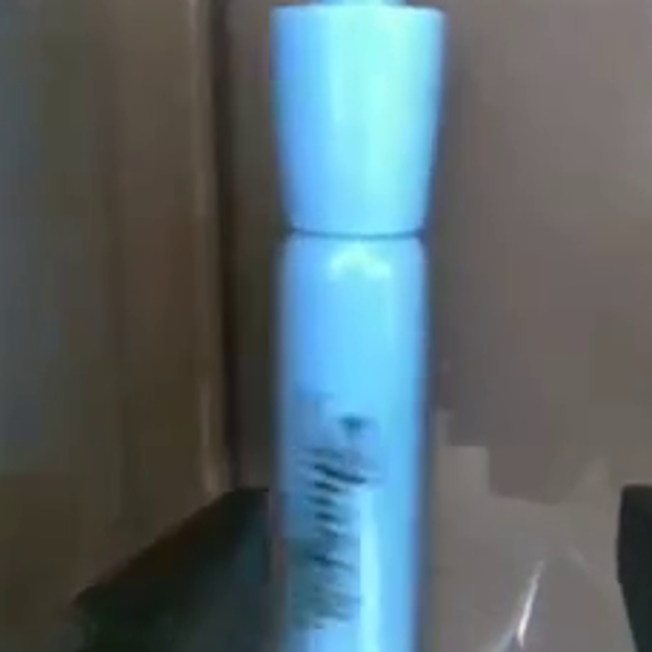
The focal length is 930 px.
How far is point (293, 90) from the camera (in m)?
0.096
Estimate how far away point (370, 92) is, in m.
0.094
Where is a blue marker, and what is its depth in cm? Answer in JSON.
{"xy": [356, 47], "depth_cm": 9.3}
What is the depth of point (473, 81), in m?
0.110
